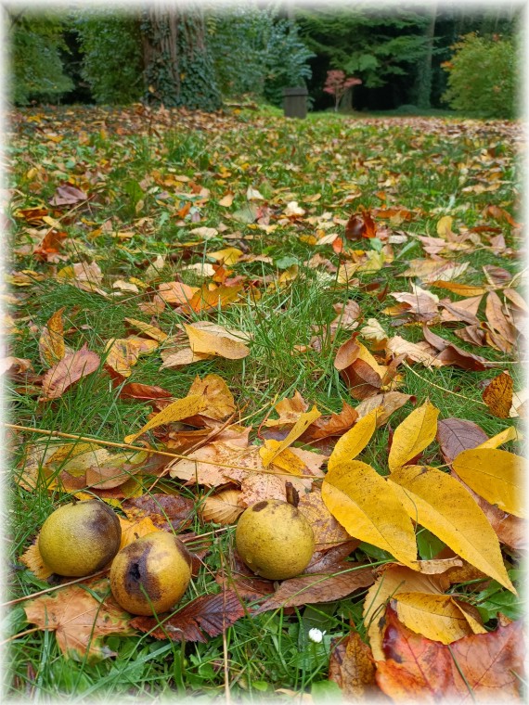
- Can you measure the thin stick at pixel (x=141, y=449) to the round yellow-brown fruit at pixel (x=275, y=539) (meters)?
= 0.132
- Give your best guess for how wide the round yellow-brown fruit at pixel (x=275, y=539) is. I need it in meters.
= 0.050
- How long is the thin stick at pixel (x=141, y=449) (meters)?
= 0.209
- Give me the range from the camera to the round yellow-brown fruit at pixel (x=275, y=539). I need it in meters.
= 0.476
